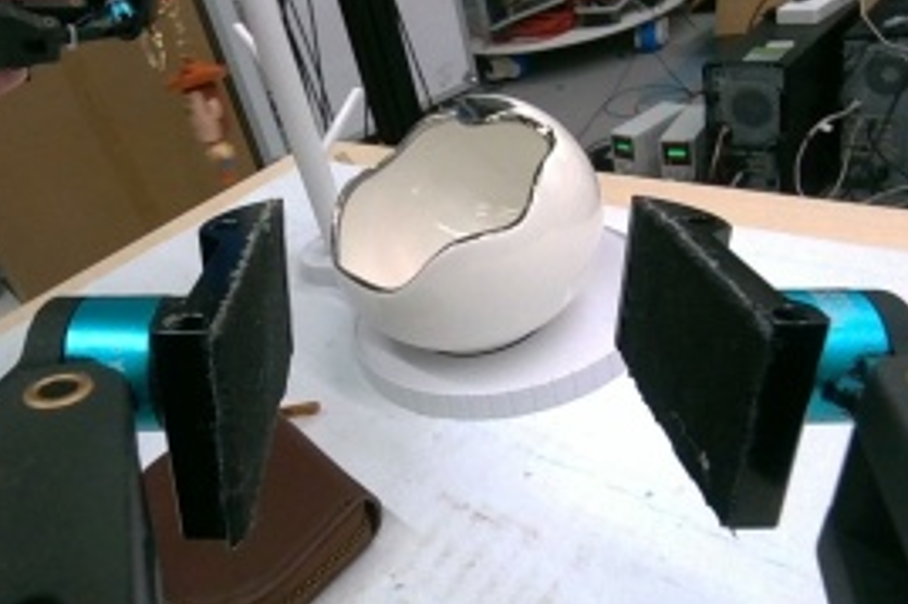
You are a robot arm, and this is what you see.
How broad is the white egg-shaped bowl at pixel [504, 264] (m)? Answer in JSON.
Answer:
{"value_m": 0.123}
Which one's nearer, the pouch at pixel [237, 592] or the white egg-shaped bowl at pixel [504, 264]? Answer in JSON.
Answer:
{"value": "pouch"}
